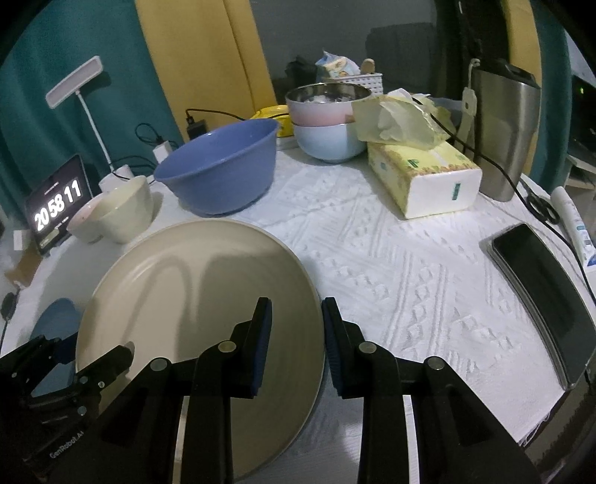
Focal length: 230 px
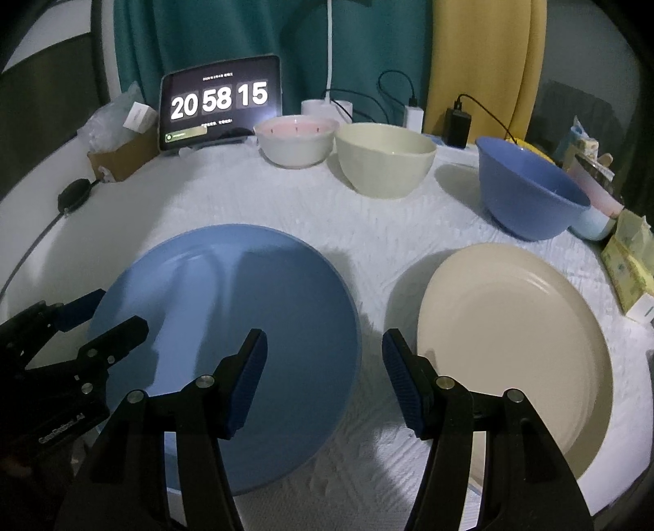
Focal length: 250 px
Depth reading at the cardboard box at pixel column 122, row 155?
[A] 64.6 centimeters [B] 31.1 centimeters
[B] 31.1 centimeters
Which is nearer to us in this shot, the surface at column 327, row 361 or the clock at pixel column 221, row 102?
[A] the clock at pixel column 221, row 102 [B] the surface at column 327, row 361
[B] the surface at column 327, row 361
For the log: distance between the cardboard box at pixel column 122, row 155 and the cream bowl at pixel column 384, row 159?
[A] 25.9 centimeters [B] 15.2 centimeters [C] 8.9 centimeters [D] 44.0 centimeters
[D] 44.0 centimeters
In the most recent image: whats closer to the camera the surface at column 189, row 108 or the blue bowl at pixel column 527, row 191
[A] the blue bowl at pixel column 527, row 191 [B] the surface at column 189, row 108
[A] the blue bowl at pixel column 527, row 191
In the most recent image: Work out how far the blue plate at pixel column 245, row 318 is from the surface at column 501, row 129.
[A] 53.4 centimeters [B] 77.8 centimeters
[A] 53.4 centimeters
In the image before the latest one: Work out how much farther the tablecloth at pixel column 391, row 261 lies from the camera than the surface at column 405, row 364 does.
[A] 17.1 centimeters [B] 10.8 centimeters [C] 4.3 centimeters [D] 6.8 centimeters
[B] 10.8 centimeters
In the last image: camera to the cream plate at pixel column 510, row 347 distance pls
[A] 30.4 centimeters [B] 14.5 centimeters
[B] 14.5 centimeters
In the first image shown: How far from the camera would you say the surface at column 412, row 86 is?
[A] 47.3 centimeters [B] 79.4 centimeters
[B] 79.4 centimeters
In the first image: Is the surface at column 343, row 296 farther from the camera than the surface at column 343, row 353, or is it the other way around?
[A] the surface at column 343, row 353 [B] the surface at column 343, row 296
[B] the surface at column 343, row 296
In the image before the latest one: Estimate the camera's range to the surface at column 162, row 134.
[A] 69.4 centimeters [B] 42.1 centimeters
[B] 42.1 centimeters
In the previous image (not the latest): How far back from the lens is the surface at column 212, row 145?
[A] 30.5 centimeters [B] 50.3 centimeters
[A] 30.5 centimeters
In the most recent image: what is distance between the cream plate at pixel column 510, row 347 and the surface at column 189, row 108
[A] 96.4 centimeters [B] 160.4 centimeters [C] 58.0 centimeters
[C] 58.0 centimeters
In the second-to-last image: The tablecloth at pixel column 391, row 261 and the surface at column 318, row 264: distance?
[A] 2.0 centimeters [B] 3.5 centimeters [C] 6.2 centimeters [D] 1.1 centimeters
[C] 6.2 centimeters
